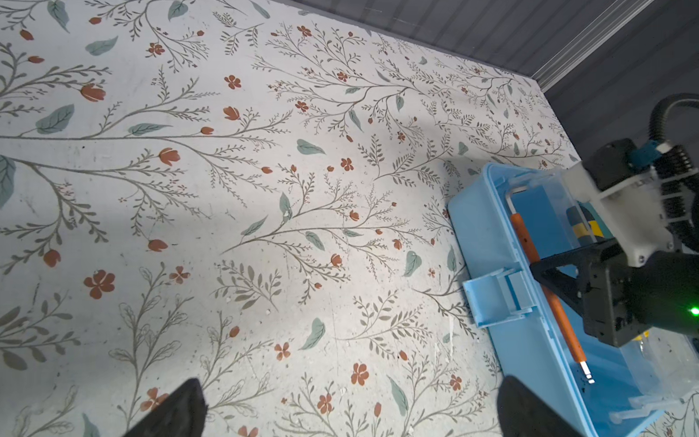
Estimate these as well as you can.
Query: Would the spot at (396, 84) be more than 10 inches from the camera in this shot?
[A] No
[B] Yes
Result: B
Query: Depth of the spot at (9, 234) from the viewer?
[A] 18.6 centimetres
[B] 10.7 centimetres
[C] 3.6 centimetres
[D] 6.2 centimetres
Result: A
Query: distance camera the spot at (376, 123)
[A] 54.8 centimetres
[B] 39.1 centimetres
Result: B
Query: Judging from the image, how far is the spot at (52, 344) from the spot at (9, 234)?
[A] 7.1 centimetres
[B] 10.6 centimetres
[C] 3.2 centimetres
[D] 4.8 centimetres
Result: A
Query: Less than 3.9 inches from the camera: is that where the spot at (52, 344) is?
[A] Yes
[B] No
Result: B
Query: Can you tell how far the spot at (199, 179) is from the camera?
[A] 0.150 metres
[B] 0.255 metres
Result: B
